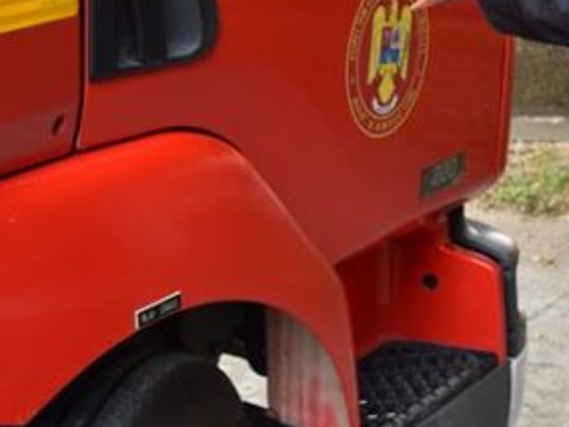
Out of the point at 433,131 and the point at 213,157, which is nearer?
the point at 213,157

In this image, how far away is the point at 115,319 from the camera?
6.64ft

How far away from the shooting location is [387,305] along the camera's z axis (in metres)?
3.41

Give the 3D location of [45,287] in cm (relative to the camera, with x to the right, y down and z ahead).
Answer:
(-30, 9, 191)

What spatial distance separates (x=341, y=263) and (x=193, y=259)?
36.8 inches

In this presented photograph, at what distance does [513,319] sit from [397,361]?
289 millimetres

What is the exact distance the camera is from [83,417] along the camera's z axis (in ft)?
7.10

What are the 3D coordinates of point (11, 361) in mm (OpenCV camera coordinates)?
(-335, 182, 1874)

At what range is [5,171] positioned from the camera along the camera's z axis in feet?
6.43

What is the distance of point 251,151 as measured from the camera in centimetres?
244

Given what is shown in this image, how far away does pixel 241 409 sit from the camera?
8.42ft

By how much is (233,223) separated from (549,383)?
114 inches

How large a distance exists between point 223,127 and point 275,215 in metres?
0.17

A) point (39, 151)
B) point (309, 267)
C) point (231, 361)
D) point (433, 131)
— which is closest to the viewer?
point (39, 151)

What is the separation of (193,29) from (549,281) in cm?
392

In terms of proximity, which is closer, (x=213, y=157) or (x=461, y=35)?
(x=213, y=157)

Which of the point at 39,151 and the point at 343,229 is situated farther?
the point at 343,229

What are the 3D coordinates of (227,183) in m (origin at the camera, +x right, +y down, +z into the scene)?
(-0.09, -0.05, 2.25)

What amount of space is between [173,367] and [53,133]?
18.6 inches

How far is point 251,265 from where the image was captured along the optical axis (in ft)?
7.53

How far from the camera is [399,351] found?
11.0ft

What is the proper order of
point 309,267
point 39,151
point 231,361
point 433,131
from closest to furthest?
point 39,151, point 309,267, point 433,131, point 231,361

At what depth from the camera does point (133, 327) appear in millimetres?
2056
